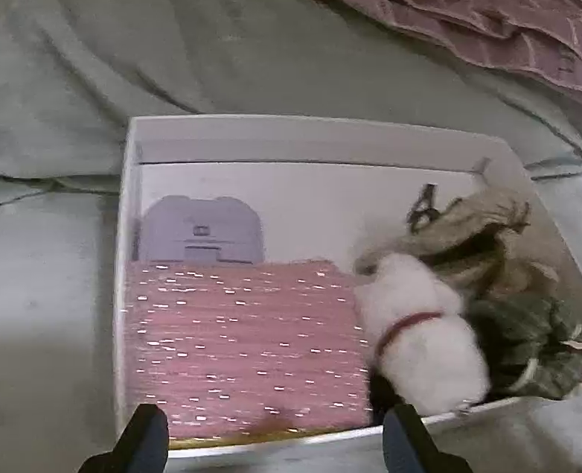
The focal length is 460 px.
Who's farther from the camera here, the white box located at (323, 135) or the grey-blue blanket located at (85, 42)?
Answer: The white box is the more distant one.
Please tell me the depth of pixel (571, 132) as seen from the camera.
Answer: 357 mm, roughly.
Say the depth of the lilac folded garment located at (202, 235).
Answer: Roughly 227 mm.
Say the depth of pixel (504, 116).
Answer: It's about 323 mm away.
Camera-to-pixel (581, 427) range?
Answer: Its depth is about 207 mm.
What is the distance between the camera and the white plush toy located at (423, 336)?
Answer: It's 180 mm away.
Is pixel (218, 332) at a shallower depth than pixel (19, 33)?
Answer: Yes.
